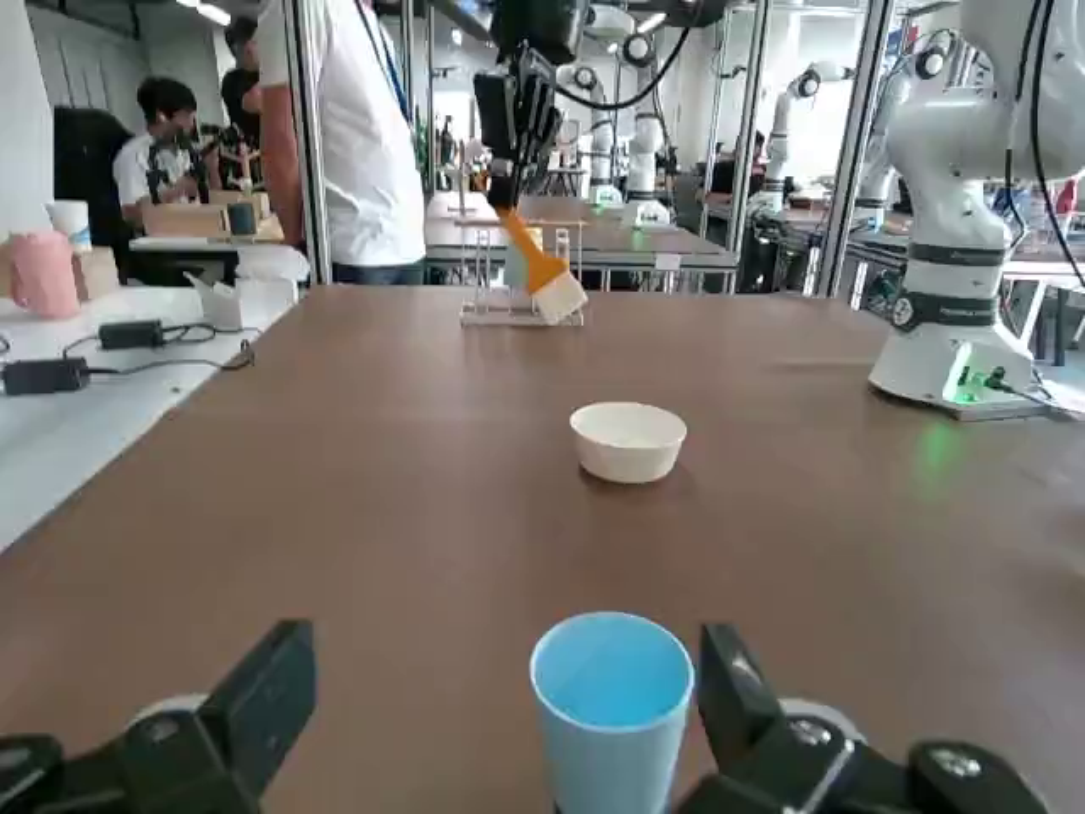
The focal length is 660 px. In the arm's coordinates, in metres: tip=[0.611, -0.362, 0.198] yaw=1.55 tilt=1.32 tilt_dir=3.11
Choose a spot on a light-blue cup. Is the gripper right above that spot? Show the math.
Light-blue cup: pixel (612, 674)
Where the gripper would land: below the picture
Offset right in the picture ≈ 0.044 m
Offset up in the picture ≈ 0.138 m
Picture right, in the arm's axes = (cos(yaw), sin(yaw)) = (cos(1.55), sin(1.55)) = (0.021, 1.000)
Picture up, in the arm's axes = (-sin(yaw), cos(yaw)) = (-1.000, 0.021)
Move = offset right * picture right + offset up * picture up = 0.044 * (0.021, 1.000) + 0.138 * (-1.000, 0.021) = (-0.137, 0.047) m
New position = tip + move = (0.611, -0.362) + (-0.137, 0.047) = (0.474, -0.315) m
Distance to move = sqrt((-0.137)^2 + 0.047^2) = 0.145 m
Lined up (within 0.02 m)? 0.145 >= 0.02, so no
